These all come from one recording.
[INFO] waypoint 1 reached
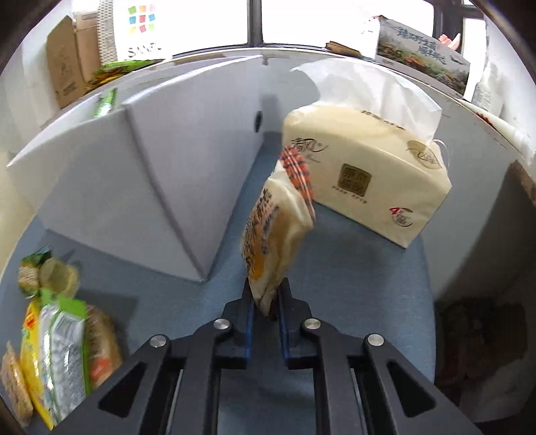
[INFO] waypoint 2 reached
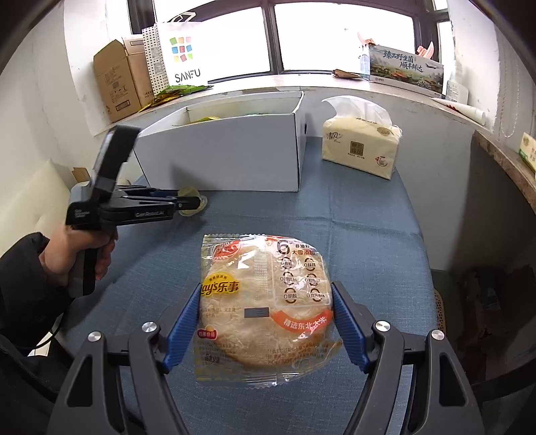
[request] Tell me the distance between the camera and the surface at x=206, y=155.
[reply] 28.4 cm
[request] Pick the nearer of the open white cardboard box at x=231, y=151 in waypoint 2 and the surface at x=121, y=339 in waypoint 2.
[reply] The surface at x=121, y=339 in waypoint 2
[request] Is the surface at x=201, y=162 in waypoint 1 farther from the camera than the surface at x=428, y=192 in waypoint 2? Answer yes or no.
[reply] No
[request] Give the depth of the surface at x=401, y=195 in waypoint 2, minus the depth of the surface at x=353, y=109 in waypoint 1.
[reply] 13.5 cm
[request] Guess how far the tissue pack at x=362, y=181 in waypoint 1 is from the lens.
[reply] 13.5 cm
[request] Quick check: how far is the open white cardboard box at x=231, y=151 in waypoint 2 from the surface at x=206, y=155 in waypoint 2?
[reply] 4.3 cm
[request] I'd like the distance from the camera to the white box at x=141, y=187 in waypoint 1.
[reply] 6.8 cm
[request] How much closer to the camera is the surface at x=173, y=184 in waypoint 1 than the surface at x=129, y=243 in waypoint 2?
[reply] 19.4 cm
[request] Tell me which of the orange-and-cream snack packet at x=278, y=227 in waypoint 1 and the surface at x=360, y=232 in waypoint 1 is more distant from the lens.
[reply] The surface at x=360, y=232 in waypoint 1
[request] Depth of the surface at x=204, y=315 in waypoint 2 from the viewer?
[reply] 9.5 cm
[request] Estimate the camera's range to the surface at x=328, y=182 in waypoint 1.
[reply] 15.6 cm
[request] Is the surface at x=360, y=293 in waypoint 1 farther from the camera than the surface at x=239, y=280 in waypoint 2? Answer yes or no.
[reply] Yes
